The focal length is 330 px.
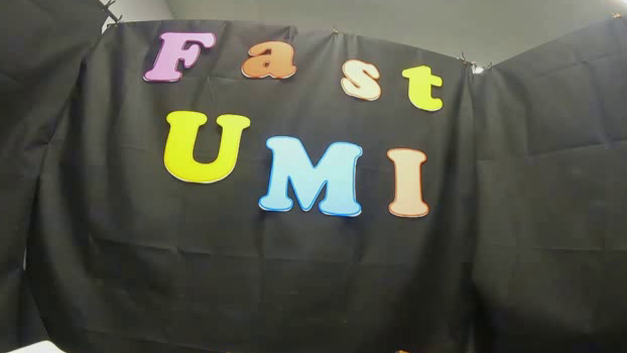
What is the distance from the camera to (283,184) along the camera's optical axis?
1.19 meters

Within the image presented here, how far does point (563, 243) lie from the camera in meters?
0.75

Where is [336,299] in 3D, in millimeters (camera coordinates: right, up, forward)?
(77, -480, 1062)

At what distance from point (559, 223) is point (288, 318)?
3.127 ft

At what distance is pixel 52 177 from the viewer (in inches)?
40.00

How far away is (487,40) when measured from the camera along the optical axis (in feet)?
8.80

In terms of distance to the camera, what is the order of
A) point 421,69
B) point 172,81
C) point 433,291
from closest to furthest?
point 433,291 → point 172,81 → point 421,69

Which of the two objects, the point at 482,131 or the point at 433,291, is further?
the point at 482,131

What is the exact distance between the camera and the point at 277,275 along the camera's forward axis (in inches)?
41.53

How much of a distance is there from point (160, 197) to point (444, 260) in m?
1.10

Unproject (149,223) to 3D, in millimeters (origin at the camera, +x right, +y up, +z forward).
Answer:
(-578, -172, 1053)

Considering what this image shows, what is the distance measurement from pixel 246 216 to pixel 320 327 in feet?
1.67

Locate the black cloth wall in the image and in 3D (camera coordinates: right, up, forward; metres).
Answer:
[315, 297], at (0.004, -0.466, 1.051)

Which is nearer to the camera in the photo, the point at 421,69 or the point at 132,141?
the point at 132,141

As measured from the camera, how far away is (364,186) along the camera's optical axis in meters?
1.24

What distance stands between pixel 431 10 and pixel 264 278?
295.1 cm

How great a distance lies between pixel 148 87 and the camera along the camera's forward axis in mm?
1279

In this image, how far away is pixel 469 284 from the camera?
1.12 metres
